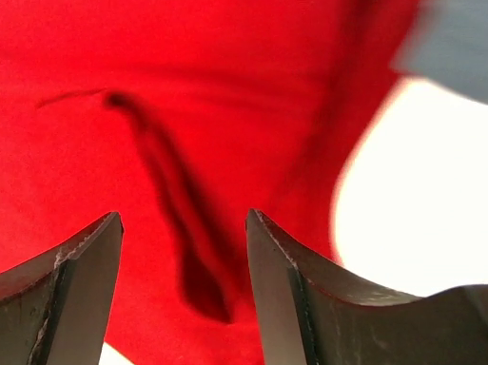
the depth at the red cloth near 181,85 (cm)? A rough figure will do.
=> Its depth is about 22 cm.
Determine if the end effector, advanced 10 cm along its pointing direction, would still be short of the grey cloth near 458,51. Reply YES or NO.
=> NO
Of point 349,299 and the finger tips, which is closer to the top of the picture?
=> The finger tips are nearer the top of the picture than point 349,299.
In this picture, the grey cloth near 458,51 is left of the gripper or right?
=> Should be right.
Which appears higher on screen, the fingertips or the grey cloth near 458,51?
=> The grey cloth near 458,51 is higher in the photo.
